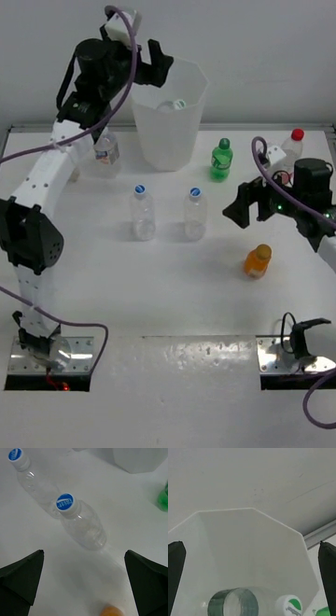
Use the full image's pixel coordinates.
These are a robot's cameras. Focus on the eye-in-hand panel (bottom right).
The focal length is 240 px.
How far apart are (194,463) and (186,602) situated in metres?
0.24

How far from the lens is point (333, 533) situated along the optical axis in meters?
0.74

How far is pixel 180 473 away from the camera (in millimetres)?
391

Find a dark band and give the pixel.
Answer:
[245, 608]

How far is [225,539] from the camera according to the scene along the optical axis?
414 millimetres

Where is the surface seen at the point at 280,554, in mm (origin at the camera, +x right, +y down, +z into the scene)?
(45, 35, 383)

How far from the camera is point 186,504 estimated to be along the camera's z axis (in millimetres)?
438

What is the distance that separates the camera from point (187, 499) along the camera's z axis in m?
0.43

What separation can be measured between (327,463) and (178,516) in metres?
0.38

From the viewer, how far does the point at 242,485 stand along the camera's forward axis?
483 mm

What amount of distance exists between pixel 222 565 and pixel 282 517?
243mm

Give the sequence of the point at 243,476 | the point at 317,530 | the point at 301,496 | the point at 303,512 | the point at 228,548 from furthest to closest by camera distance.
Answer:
1. the point at 317,530
2. the point at 303,512
3. the point at 301,496
4. the point at 243,476
5. the point at 228,548

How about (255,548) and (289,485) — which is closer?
(255,548)

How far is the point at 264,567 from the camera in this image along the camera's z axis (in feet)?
1.40

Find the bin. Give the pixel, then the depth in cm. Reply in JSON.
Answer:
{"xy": [245, 516], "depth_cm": 38.2}

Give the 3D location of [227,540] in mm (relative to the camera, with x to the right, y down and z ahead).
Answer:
(-41, 13, 415)

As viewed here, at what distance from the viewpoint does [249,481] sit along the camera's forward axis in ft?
1.59

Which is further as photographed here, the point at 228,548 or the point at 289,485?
the point at 289,485

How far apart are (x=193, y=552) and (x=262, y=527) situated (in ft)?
0.39
